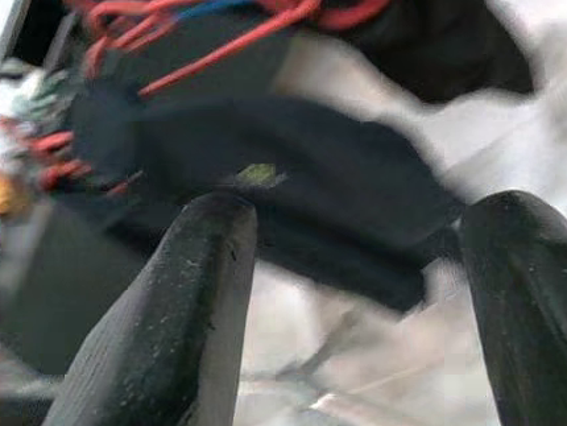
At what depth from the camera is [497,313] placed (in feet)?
0.26

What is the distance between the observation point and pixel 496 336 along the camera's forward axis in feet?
0.27

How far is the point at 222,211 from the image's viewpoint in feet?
0.28

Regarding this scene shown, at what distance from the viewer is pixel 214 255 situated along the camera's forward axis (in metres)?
0.07

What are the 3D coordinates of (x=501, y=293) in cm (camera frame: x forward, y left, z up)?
(7.8, -3.3, -1.2)

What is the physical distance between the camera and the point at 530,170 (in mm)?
842

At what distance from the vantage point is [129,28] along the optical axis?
1.401 feet

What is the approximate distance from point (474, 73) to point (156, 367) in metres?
0.61

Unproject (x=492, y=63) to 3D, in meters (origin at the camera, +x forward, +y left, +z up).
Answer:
(0.588, -0.239, 0.171)

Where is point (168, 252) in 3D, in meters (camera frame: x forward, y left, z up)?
(0.076, 0.016, -0.005)

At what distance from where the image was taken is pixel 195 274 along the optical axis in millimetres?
70

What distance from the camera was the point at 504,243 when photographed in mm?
81

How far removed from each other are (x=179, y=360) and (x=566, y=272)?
0.05 meters

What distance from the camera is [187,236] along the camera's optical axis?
79mm
